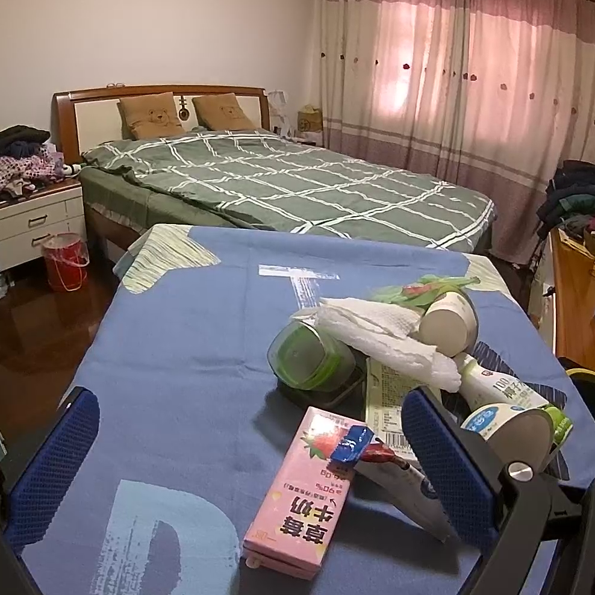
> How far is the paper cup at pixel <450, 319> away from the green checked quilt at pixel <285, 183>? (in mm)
1493 mm
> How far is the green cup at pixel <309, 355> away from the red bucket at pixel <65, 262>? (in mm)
1782 mm
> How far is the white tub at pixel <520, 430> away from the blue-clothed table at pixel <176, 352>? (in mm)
326 mm
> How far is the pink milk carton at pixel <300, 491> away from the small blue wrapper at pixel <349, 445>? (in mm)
47 mm
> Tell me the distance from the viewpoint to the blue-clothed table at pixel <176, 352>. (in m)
Maybe 0.378 m.
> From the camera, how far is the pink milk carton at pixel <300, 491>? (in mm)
210 mm, roughly.
